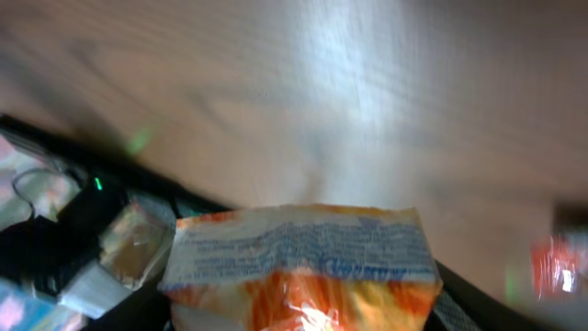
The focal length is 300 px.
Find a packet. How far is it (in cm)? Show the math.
Pixel: (329, 279)
Endpoints: (167, 268), (435, 268)
Size in the image = 435 - 167 = 268 px
Actual size ~ 6.2 cm
Depth = focal length * actual size / size in the image = 300 * 6.2 / 268 = 6.9 cm
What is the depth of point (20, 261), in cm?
31.2
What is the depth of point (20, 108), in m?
0.388
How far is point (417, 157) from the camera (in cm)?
19.3
